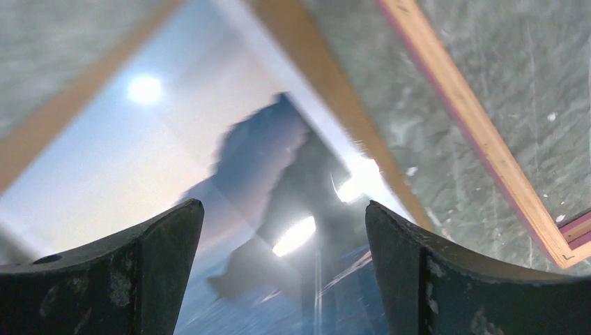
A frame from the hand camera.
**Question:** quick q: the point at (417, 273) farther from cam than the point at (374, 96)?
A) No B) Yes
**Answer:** A

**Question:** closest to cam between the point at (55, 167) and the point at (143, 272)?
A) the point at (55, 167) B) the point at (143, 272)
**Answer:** B

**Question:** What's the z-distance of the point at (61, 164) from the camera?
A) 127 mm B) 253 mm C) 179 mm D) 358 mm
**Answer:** B

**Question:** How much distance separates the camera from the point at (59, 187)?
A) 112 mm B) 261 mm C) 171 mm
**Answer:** B

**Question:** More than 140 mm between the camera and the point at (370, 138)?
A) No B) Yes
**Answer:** B

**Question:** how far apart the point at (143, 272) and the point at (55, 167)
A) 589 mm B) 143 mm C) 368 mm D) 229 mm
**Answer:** D

